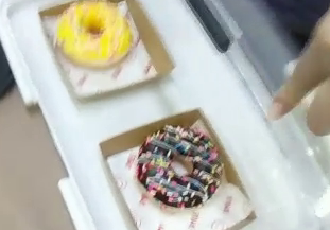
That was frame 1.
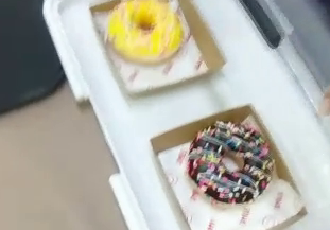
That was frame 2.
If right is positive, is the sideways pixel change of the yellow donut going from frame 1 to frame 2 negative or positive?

Positive.

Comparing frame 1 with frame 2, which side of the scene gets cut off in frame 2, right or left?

Right.

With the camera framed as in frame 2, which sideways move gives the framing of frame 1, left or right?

Right.

